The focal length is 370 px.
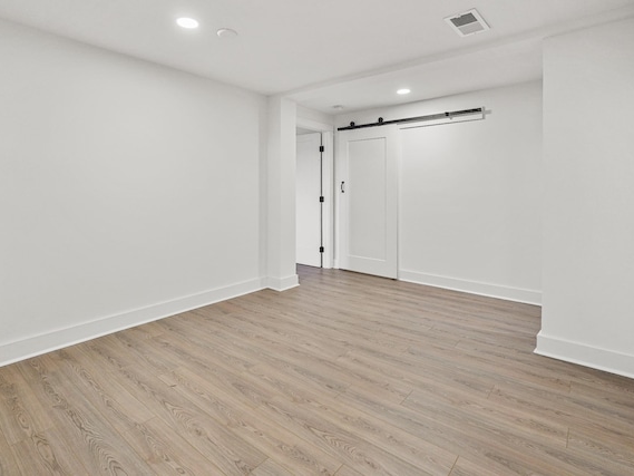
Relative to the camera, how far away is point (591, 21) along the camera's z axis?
2.53m

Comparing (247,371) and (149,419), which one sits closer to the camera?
(149,419)

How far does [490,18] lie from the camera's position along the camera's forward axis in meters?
2.64

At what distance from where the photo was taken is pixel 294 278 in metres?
4.92

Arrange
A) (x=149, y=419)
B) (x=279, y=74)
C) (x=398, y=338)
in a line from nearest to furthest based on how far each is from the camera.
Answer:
(x=149, y=419) < (x=398, y=338) < (x=279, y=74)

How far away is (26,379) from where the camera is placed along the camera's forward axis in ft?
8.03

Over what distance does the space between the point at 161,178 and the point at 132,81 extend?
0.90 meters

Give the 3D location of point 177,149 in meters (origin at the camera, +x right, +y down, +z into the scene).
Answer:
(-1.43, -0.90, 3.74)

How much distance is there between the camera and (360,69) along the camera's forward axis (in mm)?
3690

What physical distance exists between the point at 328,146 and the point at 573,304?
162 inches

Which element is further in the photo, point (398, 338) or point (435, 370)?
point (398, 338)

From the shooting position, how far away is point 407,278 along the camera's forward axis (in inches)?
204

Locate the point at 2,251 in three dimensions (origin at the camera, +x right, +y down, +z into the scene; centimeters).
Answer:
(-230, 10, 267)

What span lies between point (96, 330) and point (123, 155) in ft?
5.15

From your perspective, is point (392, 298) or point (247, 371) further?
point (392, 298)

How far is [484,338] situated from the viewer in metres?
3.15

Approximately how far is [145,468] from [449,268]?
4.08 m

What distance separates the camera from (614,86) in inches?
97.9

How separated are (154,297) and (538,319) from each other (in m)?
3.81

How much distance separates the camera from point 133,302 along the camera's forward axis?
3.48 m

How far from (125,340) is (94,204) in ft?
3.92

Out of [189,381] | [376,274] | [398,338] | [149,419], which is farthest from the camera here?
[376,274]

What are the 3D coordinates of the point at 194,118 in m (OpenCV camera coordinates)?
(-1.30, -1.26, 3.87)
